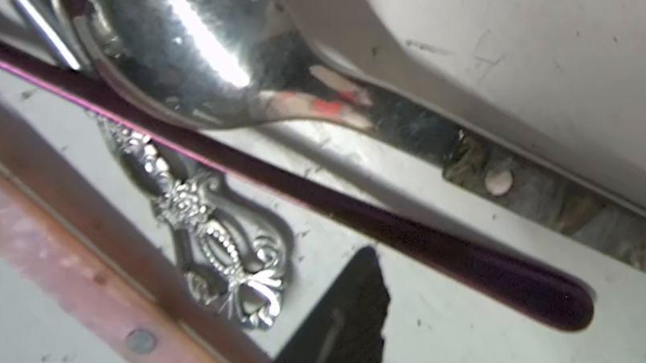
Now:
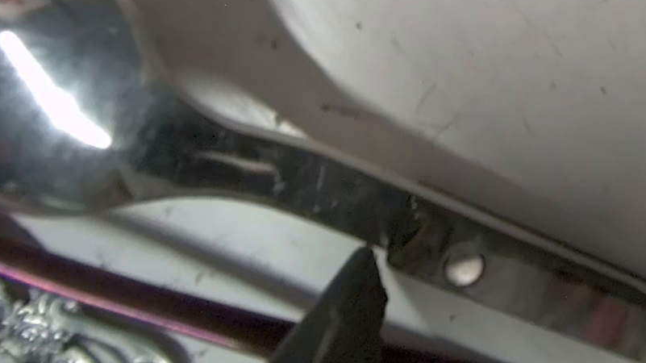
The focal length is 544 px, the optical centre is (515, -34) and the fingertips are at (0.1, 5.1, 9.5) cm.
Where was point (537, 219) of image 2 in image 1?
[559, 141]
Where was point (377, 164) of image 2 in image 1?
[436, 103]
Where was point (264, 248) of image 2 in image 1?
[356, 152]
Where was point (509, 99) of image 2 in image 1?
[544, 43]
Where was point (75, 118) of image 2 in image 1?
[223, 59]
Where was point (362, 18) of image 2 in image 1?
out of view
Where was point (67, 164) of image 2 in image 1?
[214, 92]
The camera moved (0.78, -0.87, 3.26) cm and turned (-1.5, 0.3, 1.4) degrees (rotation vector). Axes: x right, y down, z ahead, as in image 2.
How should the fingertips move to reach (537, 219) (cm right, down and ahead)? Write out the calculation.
Same point in image 1: (559, 141)
Lens distortion: small
Corrected for the turn = (559, 141) rotated by (1.5, -0.3, -1.4) degrees = (560, 124)
Disparity in y = 124 - 219 = -95 px
Pixels from centre = 124 - (-34) = 158 px
Depth = (focal length * move down - pixels from centre * move ahead) / disparity = (544 * (-0.87) - 158 * 3.26) / (-95) = (-473.28 - 515.08) / (-95) = -988.36 / (-95) = 10.4 cm
Right of the camera: about 0.4 cm
Down from the camera: about 4.5 cm
From the fingertips = (right, down, depth) - fingertips = (0.4, 4.5, 10.4) - (0.1, 5.1, 9.5) = (0.3, -0.6, 0.9) cm
Between the fingers? maybe
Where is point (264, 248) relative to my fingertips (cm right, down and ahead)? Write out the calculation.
Same point in image 1: (356, 152)
Lens distortion: small
Corrected for the turn = (356, 152) rotated by (1.5, -0.3, -1.4) degrees = (359, 140)
Disparity in y = 140 - 248 = -108 px
Pixels from centre = 140 - (-34) = 174 px
Depth = (focal length * move down - pixels from centre * move ahead) / disparity = (544 * (-0.87) - 174 * 3.26) / (-108) = (-473.28 - 567.24) / (-108) = -1040.52 / (-108) = 9.6 cm
Right of the camera: about -4.4 cm
Down from the camera: about 4.7 cm
From the fingertips = (right, down, depth) - fingertips = (-4.4, 4.7, 9.6) - (0.1, 5.1, 9.5) = (-4.5, -0.4, 0.1) cm
Between the fingers? maybe
